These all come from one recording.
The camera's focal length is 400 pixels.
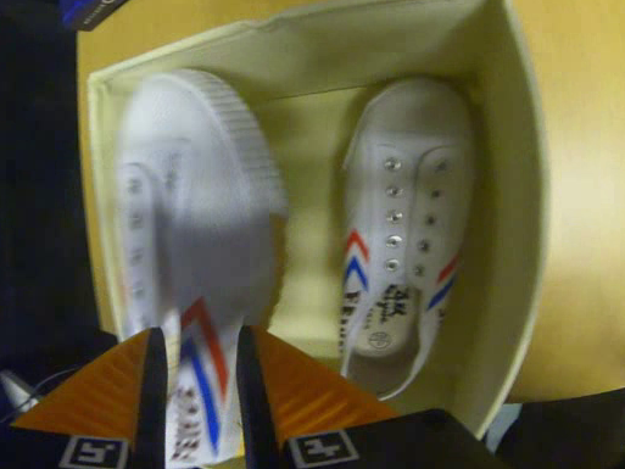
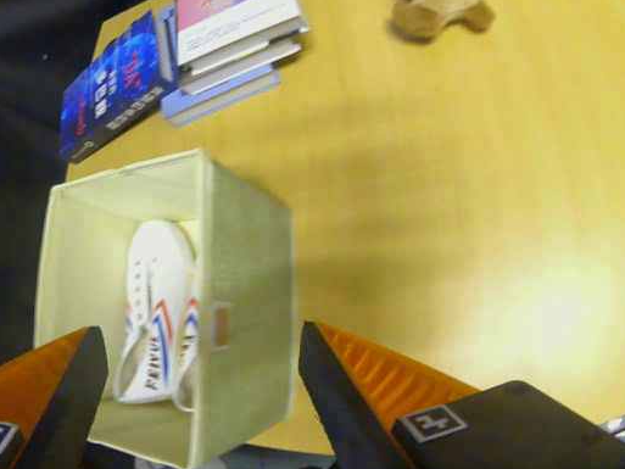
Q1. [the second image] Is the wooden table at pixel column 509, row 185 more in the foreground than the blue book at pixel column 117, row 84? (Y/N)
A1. Y

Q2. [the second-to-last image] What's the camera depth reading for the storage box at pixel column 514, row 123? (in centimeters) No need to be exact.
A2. 16 cm

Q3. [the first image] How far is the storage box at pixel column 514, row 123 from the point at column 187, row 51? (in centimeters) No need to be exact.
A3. 15 cm

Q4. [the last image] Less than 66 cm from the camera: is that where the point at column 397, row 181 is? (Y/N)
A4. Y

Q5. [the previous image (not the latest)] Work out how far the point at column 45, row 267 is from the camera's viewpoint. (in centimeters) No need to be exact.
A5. 71 cm

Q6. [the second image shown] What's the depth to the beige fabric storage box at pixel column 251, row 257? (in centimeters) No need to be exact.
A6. 32 cm

